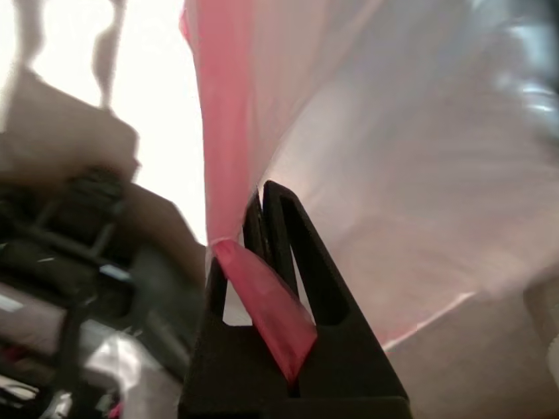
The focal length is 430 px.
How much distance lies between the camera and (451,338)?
2.595ft

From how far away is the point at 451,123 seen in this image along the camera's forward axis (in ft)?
1.799

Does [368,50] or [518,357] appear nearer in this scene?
[368,50]

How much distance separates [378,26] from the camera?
476 mm

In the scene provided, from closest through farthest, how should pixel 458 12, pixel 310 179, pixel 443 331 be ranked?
pixel 458 12, pixel 310 179, pixel 443 331

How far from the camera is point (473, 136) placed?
1.826 feet

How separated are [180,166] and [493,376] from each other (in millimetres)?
702

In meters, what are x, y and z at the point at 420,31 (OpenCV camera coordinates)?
(0.148, -0.191, 0.477)

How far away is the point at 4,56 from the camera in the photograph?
524 millimetres

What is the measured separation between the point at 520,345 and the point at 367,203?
1.357ft

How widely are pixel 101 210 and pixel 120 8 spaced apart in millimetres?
260

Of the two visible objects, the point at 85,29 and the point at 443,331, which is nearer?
the point at 85,29

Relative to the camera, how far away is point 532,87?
1.682 feet

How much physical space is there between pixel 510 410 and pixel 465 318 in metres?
0.306

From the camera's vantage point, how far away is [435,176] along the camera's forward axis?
1.956ft

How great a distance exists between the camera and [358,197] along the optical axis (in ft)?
2.052

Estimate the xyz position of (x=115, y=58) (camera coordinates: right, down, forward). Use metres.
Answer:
(-0.211, -0.193, 0.520)

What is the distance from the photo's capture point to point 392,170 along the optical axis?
1.945 feet

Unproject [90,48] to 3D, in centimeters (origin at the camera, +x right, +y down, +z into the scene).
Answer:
(-24.0, -20.5, 51.2)

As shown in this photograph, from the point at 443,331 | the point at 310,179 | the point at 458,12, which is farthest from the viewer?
the point at 443,331

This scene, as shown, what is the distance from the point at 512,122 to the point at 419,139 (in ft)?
0.342

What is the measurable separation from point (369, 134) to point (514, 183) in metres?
0.202
